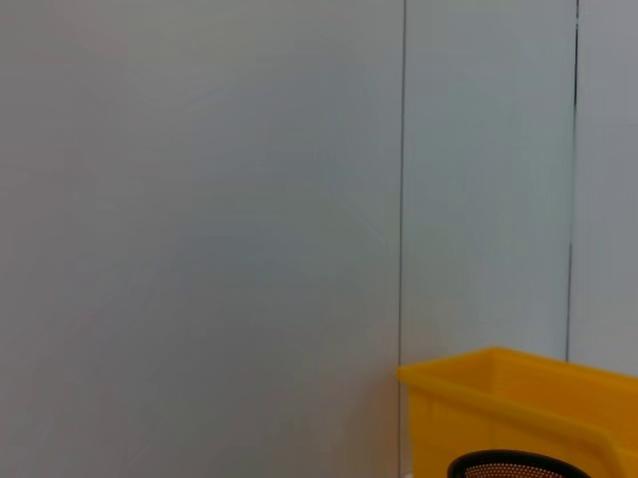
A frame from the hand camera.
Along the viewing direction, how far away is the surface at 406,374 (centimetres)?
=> About 51.7 centimetres from the camera.
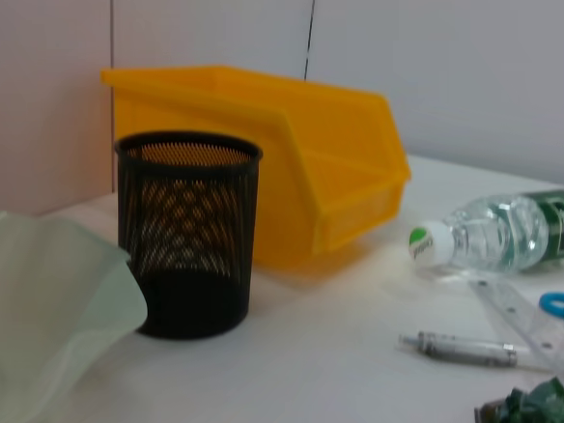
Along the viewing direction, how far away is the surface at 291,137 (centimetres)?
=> About 36.4 centimetres from the camera.
